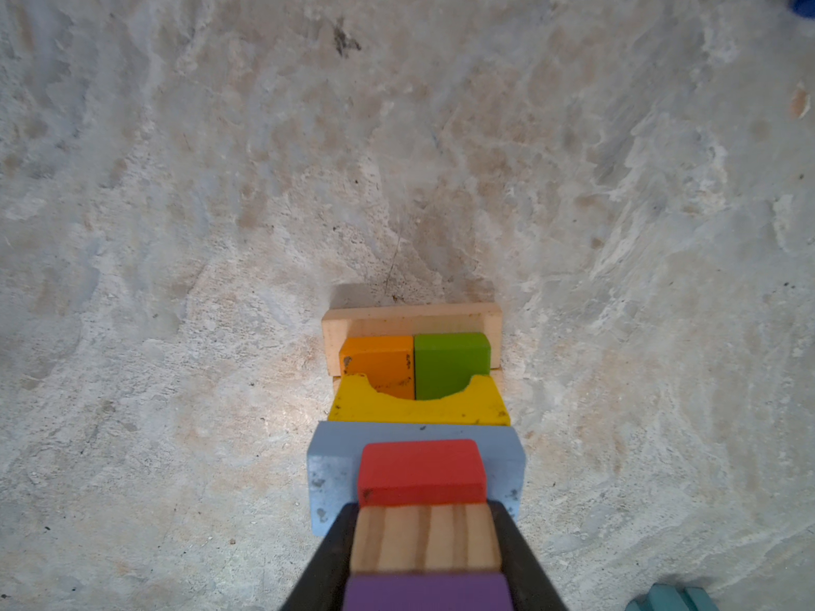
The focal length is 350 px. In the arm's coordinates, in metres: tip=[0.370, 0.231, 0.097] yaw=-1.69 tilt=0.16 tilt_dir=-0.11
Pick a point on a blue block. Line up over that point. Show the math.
Blue block: at (329, 474)
Spot straight below the gripper: (417, 380)
Offset right in the image ~ -0.023 m
Offset up in the image ~ 0.010 m (measured parallel to the ground, though from here the point appears below the landing spot)
Image right, in the arm's axes = (cos(yaw), sin(yaw)) = (cos(-1.69), sin(-1.69)) = (-0.119, -0.993)
Image up, in the arm's axes = (-sin(yaw), cos(yaw)) = (0.993, -0.119)
Move = offset right * image right + offset up * image up = -0.023 * (-0.119, -0.993) + 0.010 * (0.993, -0.119) = (0.013, 0.022) m
Goal = tip + move = (0.370, 0.231) + (0.013, 0.022) = (0.383, 0.253) m
Distance to move = sqrt(0.013**2 + 0.022**2) = 0.026 m
Already lined up (within 0.02 m)? 0.026 >= 0.02, so no
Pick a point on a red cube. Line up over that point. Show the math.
Red cube: at (423, 472)
Spot straight below the gripper: (417, 380)
Offset right in the image ~ 0.002 m
Offset up in the image ~ 0.020 m (measured parallel to the ground, though from here the point appears below the landing spot)
Image right, in the arm's axes = (cos(yaw), sin(yaw)) = (cos(-1.69), sin(-1.69)) = (-0.119, -0.993)
Image up, in the arm's axes = (-sin(yaw), cos(yaw)) = (0.993, -0.119)
Move = offset right * image right + offset up * image up = 0.002 * (-0.119, -0.993) + 0.020 * (0.993, -0.119) = (0.020, -0.004) m
Goal = tip + move = (0.370, 0.231) + (0.020, -0.004) = (0.390, 0.227) m
Distance to move = sqrt(0.020**2 + (-0.004)**2) = 0.02040 m
Already lined up (within 0.02 m)? 0.02040 >= 0.02, so no
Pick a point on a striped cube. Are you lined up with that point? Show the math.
Striped cube: at (425, 539)
Spot straight below the gripper: (417, 380)
Offset right in the image ~ 0.002 m
Offset up in the image ~ 0.016 m (measured parallel to the ground, though from here the point appears below the landing spot)
Image right, in the arm's axes = (cos(yaw), sin(yaw)) = (cos(-1.69), sin(-1.69)) = (-0.119, -0.993)
Image up, in the arm's axes = (-sin(yaw), cos(yaw)) = (0.993, -0.119)
Move = offset right * image right + offset up * image up = 0.002 * (-0.119, -0.993) + 0.016 * (0.993, -0.119) = (0.016, -0.004) m
Goal = tip + move = (0.370, 0.231) + (0.016, -0.004) = (0.386, 0.227) m
Distance to move = sqrt(0.016**2 + (-0.004)**2) = 0.016 m
Lined up (within 0.02 m)? 0.016 < 0.02, so yes
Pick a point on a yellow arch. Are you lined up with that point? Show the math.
Yellow arch: at (415, 409)
Spot straight below the gripper: (417, 380)
Offset right in the image ~ 0.000 m
Offset up in the image ~ 0.017 m (measured parallel to the ground, though from here the point appears below the landing spot)
Image right, in the arm's axes = (cos(yaw), sin(yaw)) = (cos(-1.69), sin(-1.69)) = (-0.119, -0.993)
Image up, in the arm's axes = (-sin(yaw), cos(yaw)) = (0.993, -0.119)
Move = offset right * image right + offset up * image up = 0.000 * (-0.119, -0.993) + 0.017 * (0.993, -0.119) = (0.017, -0.002) m
Goal = tip + move = (0.370, 0.231) + (0.017, -0.002) = (0.387, 0.229) m
Distance to move = sqrt(0.017**2 + (-0.002)**2) = 0.017 m
Lined up (within 0.02 m)? 0.017 < 0.02, so yes
